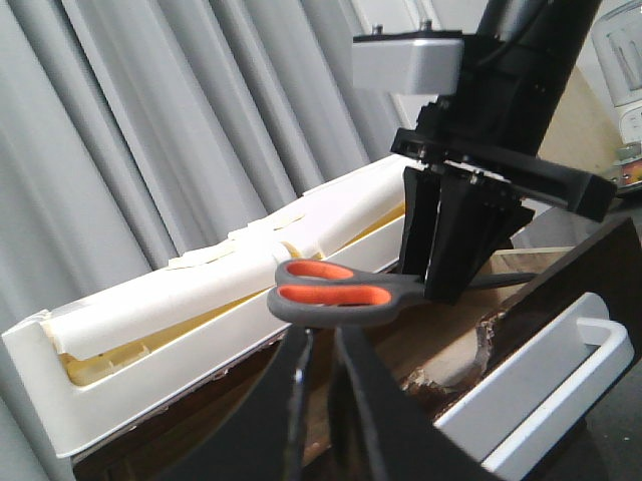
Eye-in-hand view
**Question:** Depth of the open drawer located at (547, 346) from the viewer? Report lengths in centimeters.
**Answer:** 25.3 cm.

**Question:** what depth is the scissors located at (341, 293) at
Report lengths in centimeters.
**Answer:** 26.1 cm.

**Question:** What's the as-the-crow-flies distance from the spot at (85, 123) to the scissors located at (341, 293)? Report lengths in centimeters.
**Answer:** 69.0 cm.

**Question:** What depth would a depth sensor at the camera report for the spot at (486, 73)? Report lengths in centimeters.
**Answer:** 26.1 cm.

**Question:** Report the depth value at the spot at (219, 224). Report lengths in centimeters.
**Answer:** 88.3 cm.

**Question:** Estimate, in the real 3D scene, the distance from the open drawer located at (547, 346) to the spot at (368, 63). Report lengths in centimeters.
**Answer:** 16.8 cm.

**Question:** Camera distance of the spot at (85, 123)? Report lengths in centimeters.
**Answer:** 79.8 cm.

